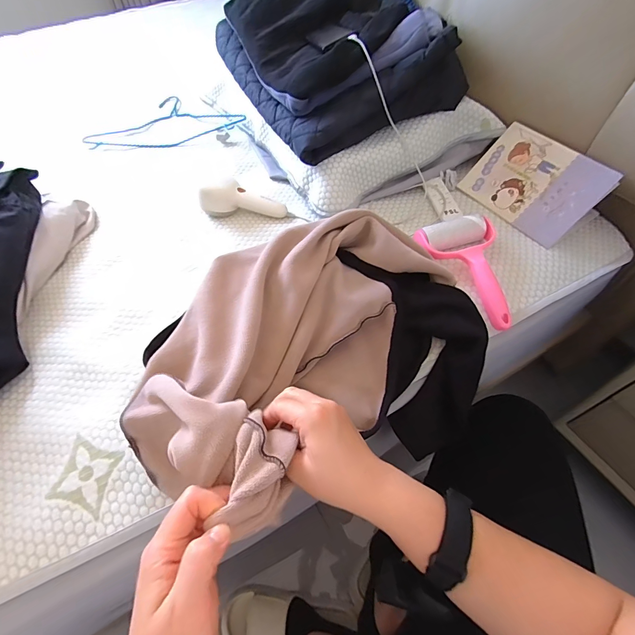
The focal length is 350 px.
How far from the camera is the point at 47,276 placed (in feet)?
1.95

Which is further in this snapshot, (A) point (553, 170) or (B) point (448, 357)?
(A) point (553, 170)

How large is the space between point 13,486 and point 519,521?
2.152ft

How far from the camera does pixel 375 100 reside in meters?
0.57

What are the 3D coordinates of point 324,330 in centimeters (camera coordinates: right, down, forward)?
(0.9, 1.6, 43.9)

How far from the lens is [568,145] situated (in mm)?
592

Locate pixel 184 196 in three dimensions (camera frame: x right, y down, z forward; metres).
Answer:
(-0.273, -0.249, 0.726)

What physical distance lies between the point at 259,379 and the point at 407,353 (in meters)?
0.20

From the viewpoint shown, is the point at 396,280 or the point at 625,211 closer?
the point at 396,280

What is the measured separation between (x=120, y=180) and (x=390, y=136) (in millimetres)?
562

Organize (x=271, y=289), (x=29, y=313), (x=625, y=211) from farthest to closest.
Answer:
(x=625, y=211) → (x=29, y=313) → (x=271, y=289)

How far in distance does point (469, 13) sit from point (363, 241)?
509 millimetres

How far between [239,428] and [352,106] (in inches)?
21.11

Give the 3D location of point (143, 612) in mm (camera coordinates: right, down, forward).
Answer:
(-106, 180, 215)

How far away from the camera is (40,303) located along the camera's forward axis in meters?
0.56

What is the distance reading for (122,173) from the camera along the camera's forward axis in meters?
0.77

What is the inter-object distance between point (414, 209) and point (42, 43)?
4.655 ft

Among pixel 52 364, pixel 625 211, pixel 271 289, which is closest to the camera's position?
pixel 271 289

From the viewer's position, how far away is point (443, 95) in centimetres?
59.9

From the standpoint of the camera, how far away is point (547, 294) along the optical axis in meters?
0.54

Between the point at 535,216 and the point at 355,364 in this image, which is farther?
the point at 535,216

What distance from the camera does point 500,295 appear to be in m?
0.50

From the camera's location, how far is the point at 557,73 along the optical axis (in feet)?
1.86
